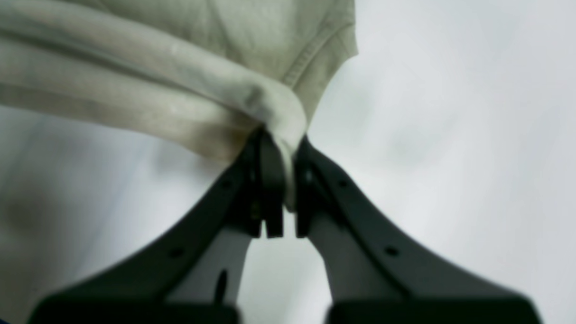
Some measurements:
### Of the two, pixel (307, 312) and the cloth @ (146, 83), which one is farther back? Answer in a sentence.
Of pixel (307, 312) and the cloth @ (146, 83), the one sitting further away is pixel (307, 312).

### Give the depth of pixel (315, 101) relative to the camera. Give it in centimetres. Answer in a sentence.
The estimated depth of pixel (315, 101) from the camera is 17.8 centimetres.

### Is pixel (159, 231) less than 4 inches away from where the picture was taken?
no

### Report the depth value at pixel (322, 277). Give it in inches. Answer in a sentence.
From the viewpoint of this photo, pixel (322, 277) is 7.4 inches away.

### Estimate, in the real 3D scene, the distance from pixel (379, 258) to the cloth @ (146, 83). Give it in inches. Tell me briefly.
Straight-line distance, pixel (379, 258) to the cloth @ (146, 83): 5.9 inches.

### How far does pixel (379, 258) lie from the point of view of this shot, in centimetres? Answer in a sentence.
The camera sees pixel (379, 258) at a depth of 5.4 centimetres.

